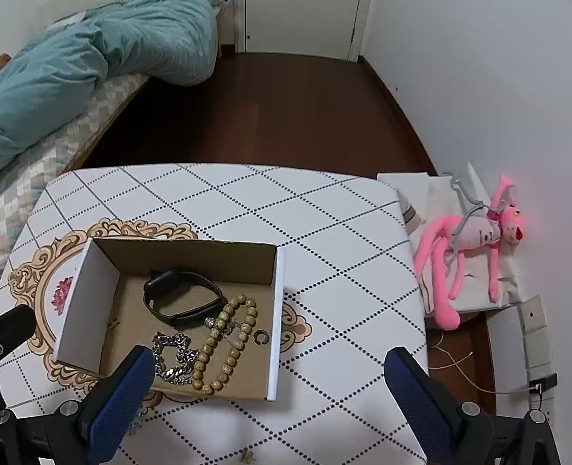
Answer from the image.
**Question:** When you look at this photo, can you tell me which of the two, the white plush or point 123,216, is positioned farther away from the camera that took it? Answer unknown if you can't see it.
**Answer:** unknown

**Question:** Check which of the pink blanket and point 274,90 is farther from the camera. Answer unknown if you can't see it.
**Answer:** unknown

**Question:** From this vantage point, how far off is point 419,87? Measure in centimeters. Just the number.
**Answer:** 107.6

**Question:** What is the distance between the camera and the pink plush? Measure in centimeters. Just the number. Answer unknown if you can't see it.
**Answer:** 59.6

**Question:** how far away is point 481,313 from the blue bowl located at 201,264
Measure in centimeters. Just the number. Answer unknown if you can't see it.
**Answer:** unknown

